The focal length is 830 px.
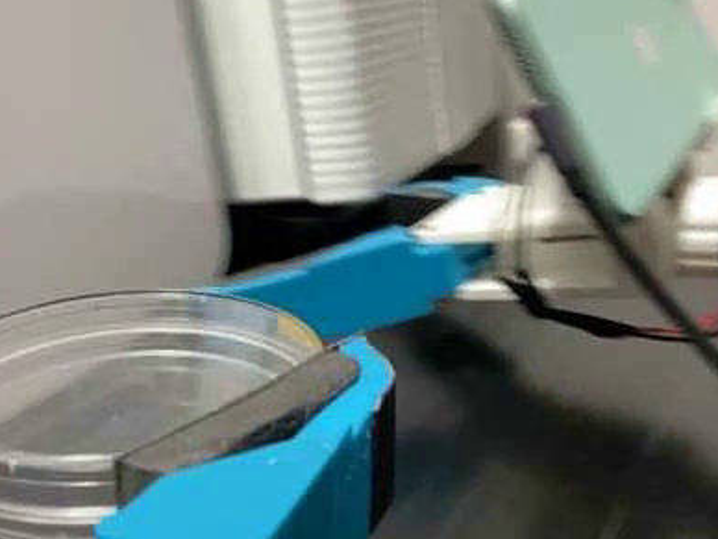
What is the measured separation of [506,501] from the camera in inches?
10.29

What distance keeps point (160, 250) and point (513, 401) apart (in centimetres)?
18.6

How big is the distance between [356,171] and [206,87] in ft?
0.297

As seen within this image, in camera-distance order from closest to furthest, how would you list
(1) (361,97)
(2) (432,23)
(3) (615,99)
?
(3) (615,99), (1) (361,97), (2) (432,23)

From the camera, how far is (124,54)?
378 millimetres

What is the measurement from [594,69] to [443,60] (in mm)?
333

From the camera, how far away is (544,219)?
28.7 cm

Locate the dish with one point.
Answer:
(15,463)

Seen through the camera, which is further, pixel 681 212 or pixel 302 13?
pixel 302 13

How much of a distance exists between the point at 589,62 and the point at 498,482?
0.443ft

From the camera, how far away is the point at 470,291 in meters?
0.316

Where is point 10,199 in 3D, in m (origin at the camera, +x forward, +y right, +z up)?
(0.326, -0.136, 0.027)

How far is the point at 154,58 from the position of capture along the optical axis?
1.300ft

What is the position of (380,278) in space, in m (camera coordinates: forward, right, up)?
(0.309, 0.008, -0.003)

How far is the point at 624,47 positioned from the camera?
0.244 meters

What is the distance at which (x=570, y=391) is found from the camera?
326 mm

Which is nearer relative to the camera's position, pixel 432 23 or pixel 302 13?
pixel 302 13

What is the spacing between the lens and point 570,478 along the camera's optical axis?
270 millimetres
